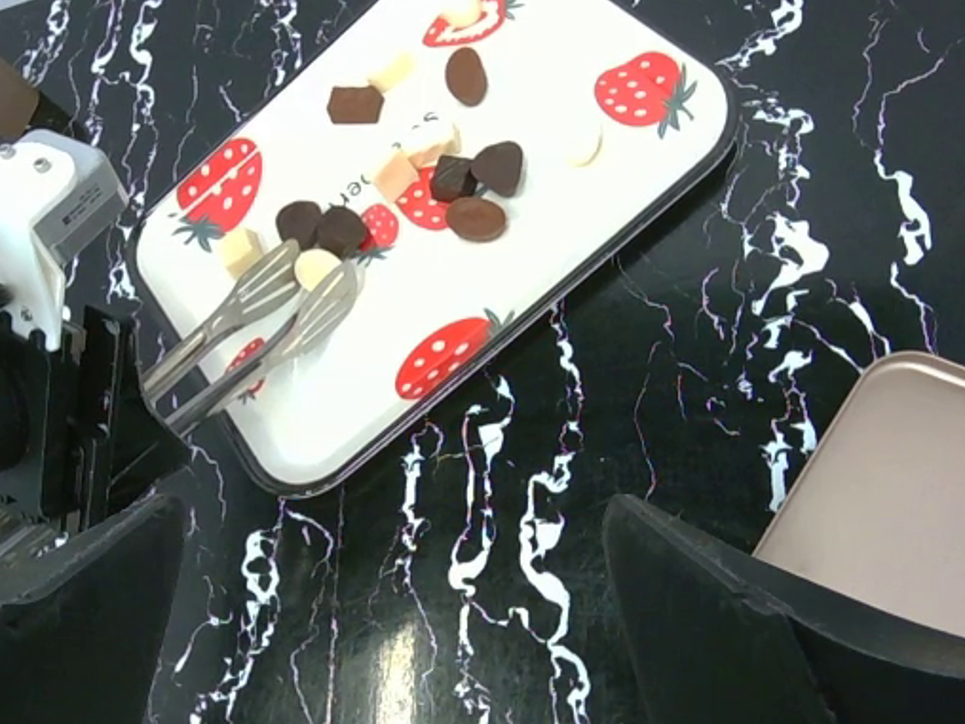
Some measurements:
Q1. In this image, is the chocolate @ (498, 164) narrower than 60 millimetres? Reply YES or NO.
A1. YES

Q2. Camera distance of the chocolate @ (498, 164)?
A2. 442 millimetres

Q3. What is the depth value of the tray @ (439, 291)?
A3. 451 millimetres

